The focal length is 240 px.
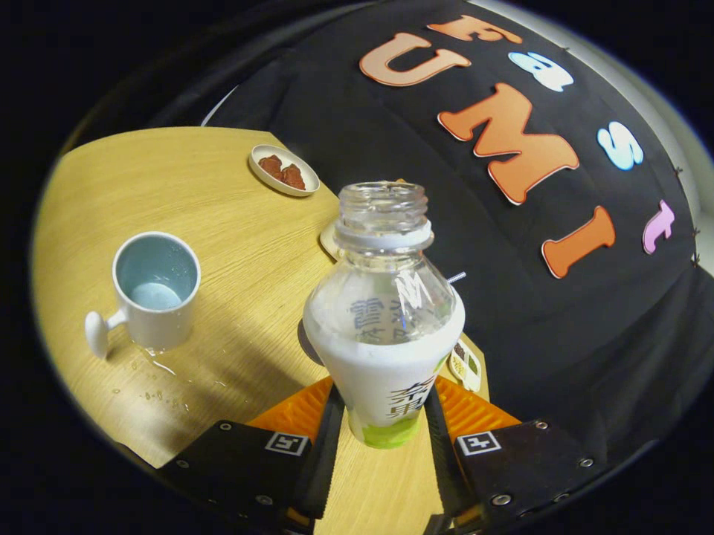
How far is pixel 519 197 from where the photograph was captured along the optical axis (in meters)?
0.514

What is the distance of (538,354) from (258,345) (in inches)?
36.54

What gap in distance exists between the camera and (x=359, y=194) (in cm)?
7.3

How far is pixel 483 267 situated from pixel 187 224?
0.712 m

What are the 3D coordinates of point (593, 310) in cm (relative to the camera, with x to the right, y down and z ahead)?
(81.6, 16.3, 53.2)

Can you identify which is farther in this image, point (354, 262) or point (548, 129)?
point (548, 129)

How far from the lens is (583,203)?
439 millimetres

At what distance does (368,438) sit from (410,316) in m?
0.127

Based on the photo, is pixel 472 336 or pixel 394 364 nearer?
pixel 394 364

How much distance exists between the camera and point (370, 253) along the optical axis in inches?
2.96

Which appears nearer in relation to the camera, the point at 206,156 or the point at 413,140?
the point at 206,156

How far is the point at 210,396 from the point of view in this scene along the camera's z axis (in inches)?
7.38

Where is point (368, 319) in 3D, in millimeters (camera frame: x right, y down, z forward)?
(3, 19, 76)

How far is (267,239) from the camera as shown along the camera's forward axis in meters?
0.413

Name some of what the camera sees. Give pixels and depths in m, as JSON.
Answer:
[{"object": "wooden table", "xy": [238, 244], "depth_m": 0.361}, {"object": "juice bottle", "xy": [383, 328], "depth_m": 0.074}]

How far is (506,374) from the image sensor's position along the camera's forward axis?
0.754 m

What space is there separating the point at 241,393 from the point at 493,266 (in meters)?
0.681

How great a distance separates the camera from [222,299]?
0.283 m
